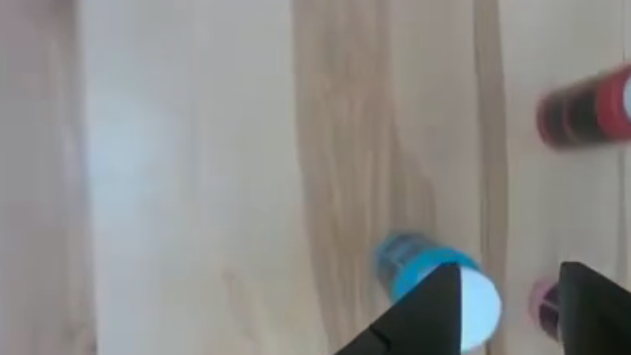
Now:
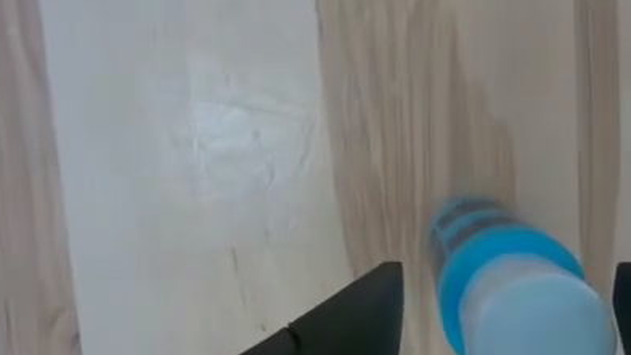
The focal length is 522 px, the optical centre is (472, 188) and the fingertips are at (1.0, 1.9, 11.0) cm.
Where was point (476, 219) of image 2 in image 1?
[414, 245]
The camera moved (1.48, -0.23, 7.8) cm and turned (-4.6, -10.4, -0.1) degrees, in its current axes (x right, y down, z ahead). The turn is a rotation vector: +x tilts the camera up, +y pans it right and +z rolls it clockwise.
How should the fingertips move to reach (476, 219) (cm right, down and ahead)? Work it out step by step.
Same point in image 1: (414, 245)
Lens distortion: small
Corrected for the turn = (414, 245) rotated by (4.6, 10.4, 0.1) degrees = (509, 203)
Parallax in x = 509 - 476 = 33 px
Pixels from centre = 509 - 472 = 37 px
Depth = (focal length * move right - pixels from centre * move ahead) / parallax = (522 * 1.48 - 37 * 7.8) / 33 = (772.56 - 288.6) / 33 = 483.96 / 33 = 14.7 cm
Right of the camera = (x - centre x) * depth / focal length = (476 - 472) * 14.7 / 522 = 0.1 cm
Down from the camera = (y - centre y) * depth / focal length = (219 - 188) * 14.7 / 522 = 0.9 cm
From the fingertips = (right, down, depth) - fingertips = (0.1, 0.9, 14.7) - (1.0, 1.9, 11.0) = (-0.9, -1.0, 3.7) cm
Between the fingers? no
